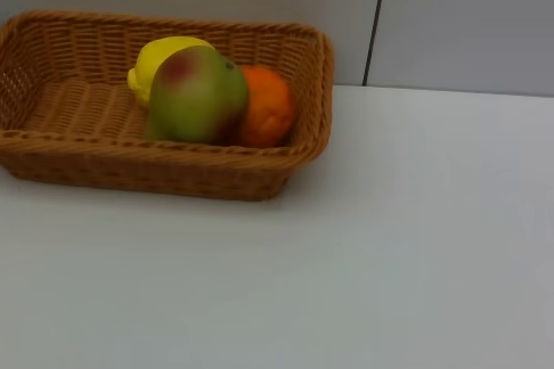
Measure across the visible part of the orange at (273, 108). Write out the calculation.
True span ≈ 4.2 cm
Edges: (248, 106), (296, 110)
Apparent span = √((296 − 248)² + (110 − 106)²) = 48 px
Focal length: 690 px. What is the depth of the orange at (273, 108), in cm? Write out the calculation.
Distance = focal length × true span ÷ apparent span = 690 × 4.2 ÷ 48 = 60.4 cm
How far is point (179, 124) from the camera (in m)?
0.546
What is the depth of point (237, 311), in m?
0.494
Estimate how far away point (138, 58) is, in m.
0.611
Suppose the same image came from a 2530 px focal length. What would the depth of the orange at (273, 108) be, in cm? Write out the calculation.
Distance = focal length × true span ÷ apparent span = 2530 × 4.2 ÷ 48 = 221.4 cm
